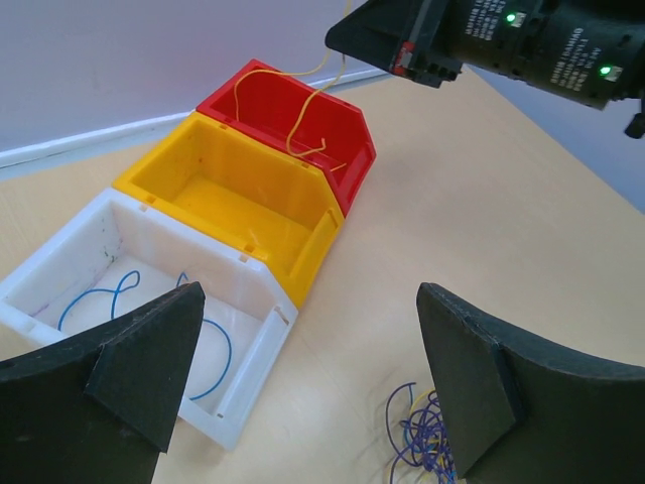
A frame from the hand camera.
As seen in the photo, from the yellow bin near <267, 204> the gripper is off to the right.
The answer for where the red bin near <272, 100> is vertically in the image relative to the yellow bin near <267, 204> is up.
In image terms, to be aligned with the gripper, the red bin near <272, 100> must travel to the right.
